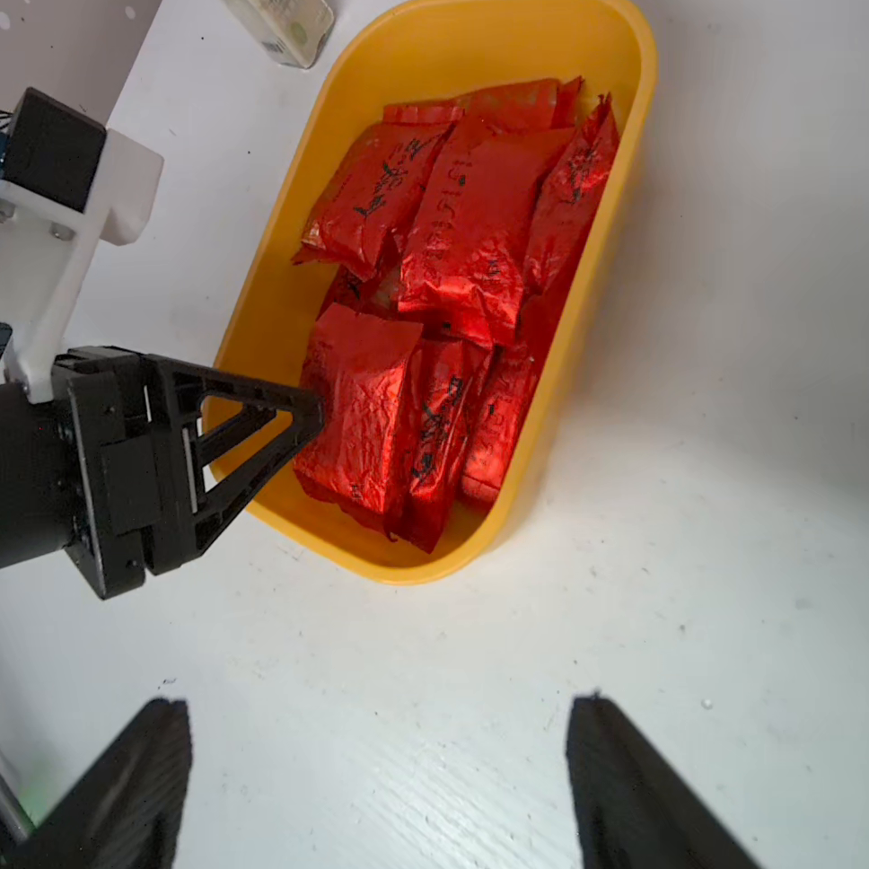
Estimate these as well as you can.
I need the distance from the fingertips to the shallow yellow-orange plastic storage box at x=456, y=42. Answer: 29.1 cm
